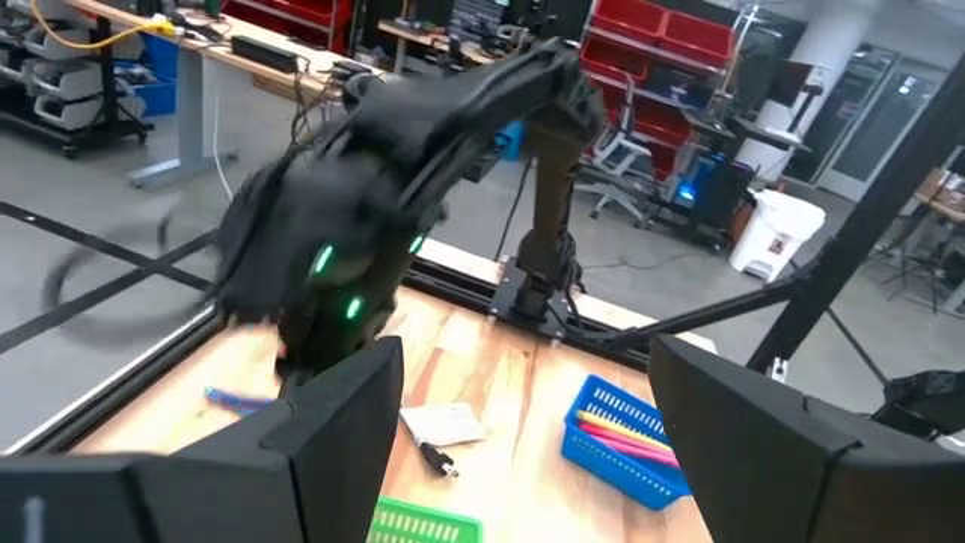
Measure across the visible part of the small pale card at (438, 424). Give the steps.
Physical size ~ 8.4 cm
Endpoints: (409, 428), (477, 420)
Size in pixels = sqrt((477 - 409)**2 + (428 - 420)**2) = 68 px
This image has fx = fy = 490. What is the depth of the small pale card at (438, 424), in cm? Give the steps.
Distance = focal length * physical size / size in pixels = 490 * 8.4 / 68 = 60.5 cm
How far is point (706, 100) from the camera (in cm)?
375.4
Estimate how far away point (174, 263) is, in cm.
199.5
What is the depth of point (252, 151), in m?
3.06
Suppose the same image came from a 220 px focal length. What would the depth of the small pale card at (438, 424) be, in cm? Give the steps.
Distance = focal length * physical size / size in pixels = 220 * 8.4 / 68 = 27.2 cm
